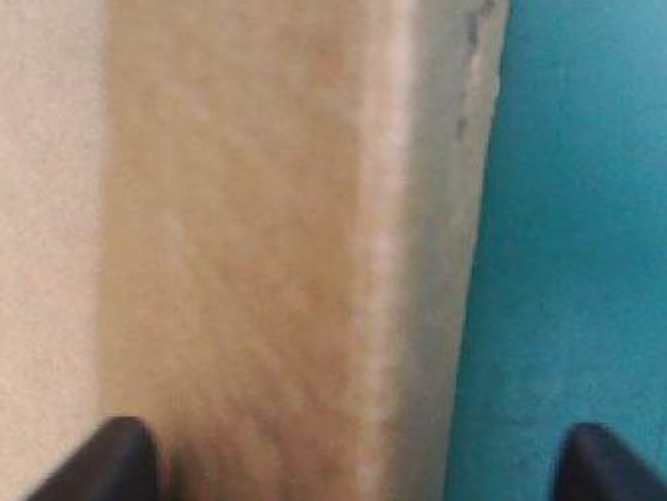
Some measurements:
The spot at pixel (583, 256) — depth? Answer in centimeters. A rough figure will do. Approximately 17 cm.
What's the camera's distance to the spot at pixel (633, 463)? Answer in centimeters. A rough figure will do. I'd say 11 cm.
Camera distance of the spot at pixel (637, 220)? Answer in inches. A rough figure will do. Estimated at 7 in.
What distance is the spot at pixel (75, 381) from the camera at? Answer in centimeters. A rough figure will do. 20 cm or so.
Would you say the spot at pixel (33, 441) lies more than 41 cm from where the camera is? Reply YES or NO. NO.
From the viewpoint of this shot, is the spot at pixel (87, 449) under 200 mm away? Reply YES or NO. YES.
